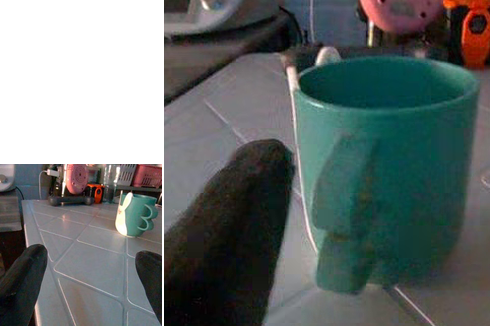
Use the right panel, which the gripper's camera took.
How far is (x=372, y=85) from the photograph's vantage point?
21.4 cm

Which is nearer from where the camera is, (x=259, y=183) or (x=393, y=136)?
(x=259, y=183)

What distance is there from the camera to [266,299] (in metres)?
0.085

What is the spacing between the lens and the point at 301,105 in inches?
6.41

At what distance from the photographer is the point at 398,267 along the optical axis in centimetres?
18.4

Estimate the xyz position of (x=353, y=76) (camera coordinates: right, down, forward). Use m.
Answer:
(0.014, -0.044, 0.210)

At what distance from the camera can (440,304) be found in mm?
188

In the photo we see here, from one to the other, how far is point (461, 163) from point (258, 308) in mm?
114

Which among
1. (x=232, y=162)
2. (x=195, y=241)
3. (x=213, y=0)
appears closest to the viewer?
(x=195, y=241)

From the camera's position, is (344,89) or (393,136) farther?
(344,89)

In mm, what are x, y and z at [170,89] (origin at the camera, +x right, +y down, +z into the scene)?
(-182, -86, 497)

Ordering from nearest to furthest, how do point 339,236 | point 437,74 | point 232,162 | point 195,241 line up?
point 195,241, point 232,162, point 339,236, point 437,74

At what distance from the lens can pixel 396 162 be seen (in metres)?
0.153

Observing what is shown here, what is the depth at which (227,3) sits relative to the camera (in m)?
0.692

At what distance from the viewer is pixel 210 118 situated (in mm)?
418

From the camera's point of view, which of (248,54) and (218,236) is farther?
(248,54)

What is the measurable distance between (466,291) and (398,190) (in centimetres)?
7.1

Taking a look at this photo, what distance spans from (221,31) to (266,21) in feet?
0.346

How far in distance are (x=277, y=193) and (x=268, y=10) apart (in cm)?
80.6

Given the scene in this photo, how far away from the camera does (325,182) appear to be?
0.470ft

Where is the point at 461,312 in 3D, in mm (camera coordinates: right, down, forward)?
(60, 67, 183)

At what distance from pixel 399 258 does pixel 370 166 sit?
53mm

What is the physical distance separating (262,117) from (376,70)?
21.7 cm
